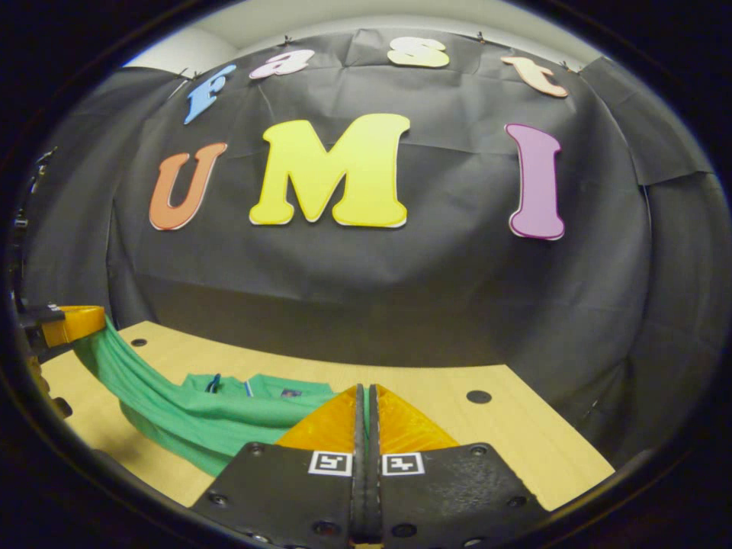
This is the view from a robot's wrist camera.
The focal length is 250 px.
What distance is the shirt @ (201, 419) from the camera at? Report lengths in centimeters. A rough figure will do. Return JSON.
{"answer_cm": 24}
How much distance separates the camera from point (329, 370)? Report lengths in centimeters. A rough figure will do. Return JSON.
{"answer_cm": 51}
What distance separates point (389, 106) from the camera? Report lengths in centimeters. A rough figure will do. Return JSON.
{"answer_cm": 47}
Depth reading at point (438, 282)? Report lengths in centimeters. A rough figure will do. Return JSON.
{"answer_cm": 47}
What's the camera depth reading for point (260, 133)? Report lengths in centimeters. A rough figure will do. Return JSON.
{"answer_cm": 51}
